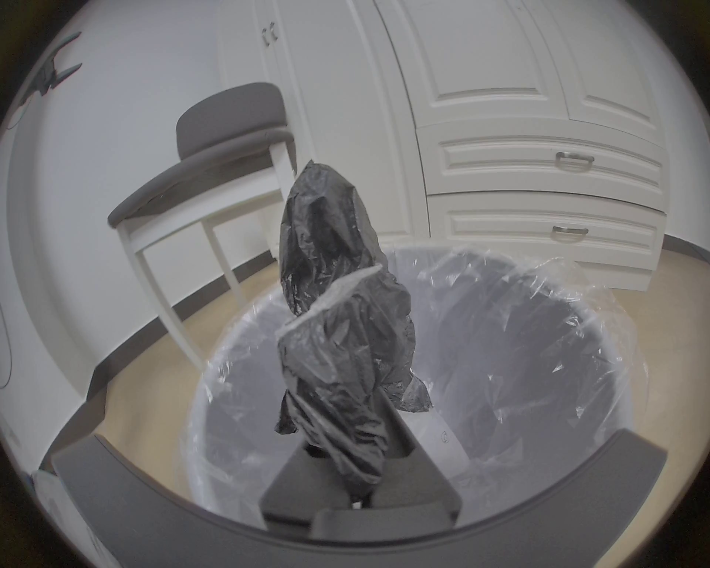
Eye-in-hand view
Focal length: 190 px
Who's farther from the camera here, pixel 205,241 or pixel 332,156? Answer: In terms of distance to the camera, between pixel 205,241 and pixel 332,156 the larger belongs to pixel 205,241.
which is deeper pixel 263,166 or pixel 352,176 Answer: In terms of distance to the camera, between pixel 263,166 and pixel 352,176 the larger belongs to pixel 352,176.
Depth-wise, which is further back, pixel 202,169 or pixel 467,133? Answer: In this photo, of pixel 202,169 and pixel 467,133, the more distant one is pixel 467,133.
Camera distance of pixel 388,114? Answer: Pixel 388,114 appears at a camera distance of 408 mm.
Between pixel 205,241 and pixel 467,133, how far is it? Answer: As the crow flies, pixel 467,133 to pixel 205,241 is 1173 mm.
